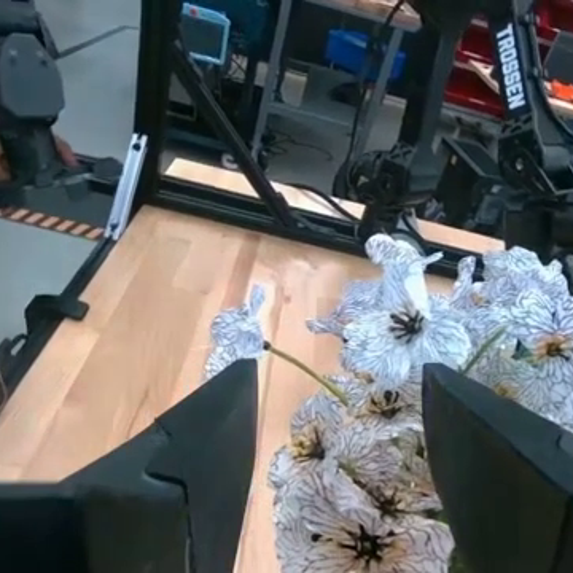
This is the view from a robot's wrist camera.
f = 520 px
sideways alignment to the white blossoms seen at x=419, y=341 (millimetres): right: 24
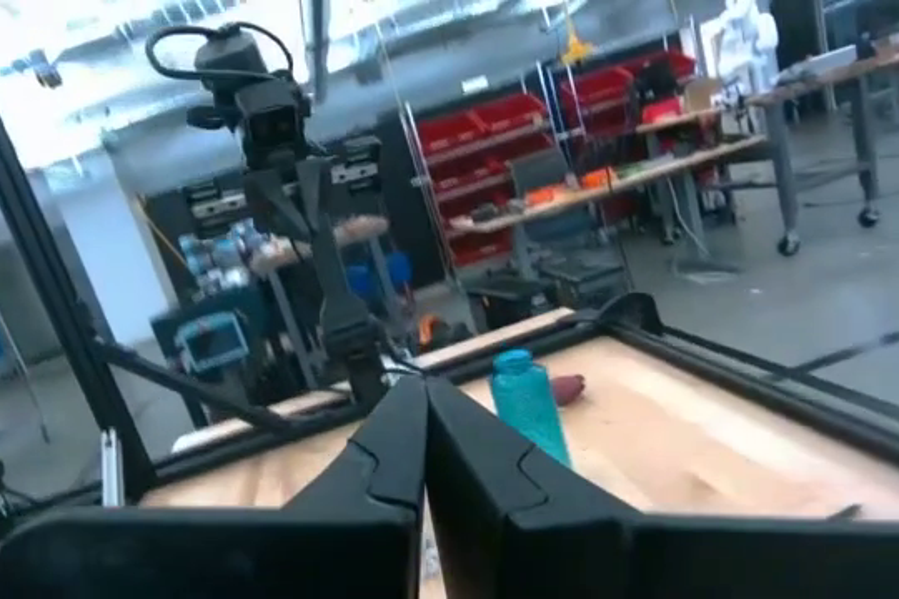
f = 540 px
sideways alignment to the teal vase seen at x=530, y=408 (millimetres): right: 125
